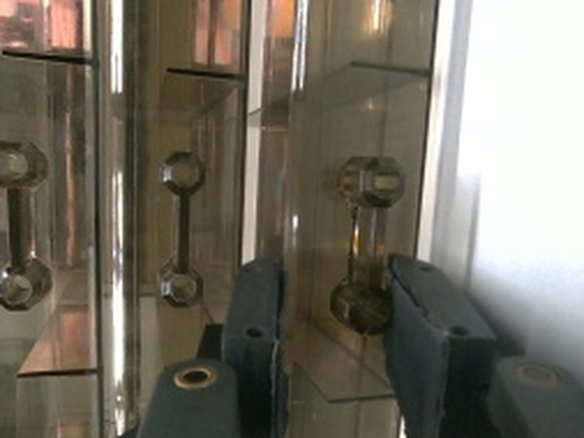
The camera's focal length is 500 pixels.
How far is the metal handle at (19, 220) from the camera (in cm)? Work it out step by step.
True span ≈ 3.4 cm
Opposite edges: (15, 143), (24, 309)
Apparent span = sqrt((24 - 15)^2 + (309 - 143)^2) = 166 px
Depth = focal length * true span / apparent span = 500 * 3.4 / 166 = 10.2 cm
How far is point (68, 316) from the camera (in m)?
0.113
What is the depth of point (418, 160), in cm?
9.7
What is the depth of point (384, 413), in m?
0.098
